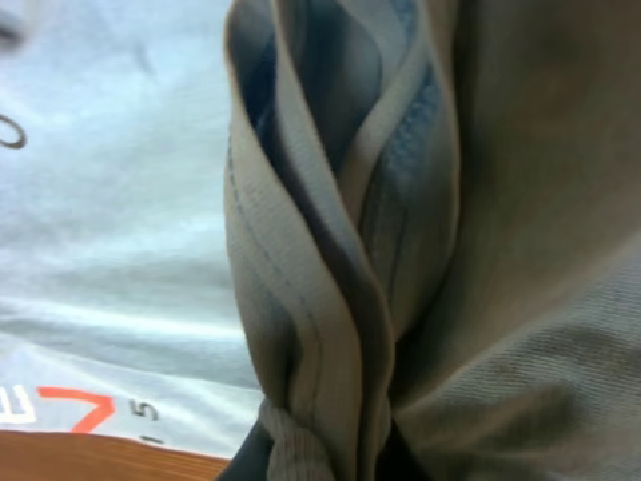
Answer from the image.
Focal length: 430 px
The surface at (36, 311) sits 17.5 centimetres from the camera.
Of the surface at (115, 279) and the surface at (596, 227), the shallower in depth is the surface at (596, 227).
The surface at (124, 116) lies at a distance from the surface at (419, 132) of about 8.6 centimetres.
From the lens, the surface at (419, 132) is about 10.2 centimetres away.
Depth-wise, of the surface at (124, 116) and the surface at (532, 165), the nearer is the surface at (532, 165).
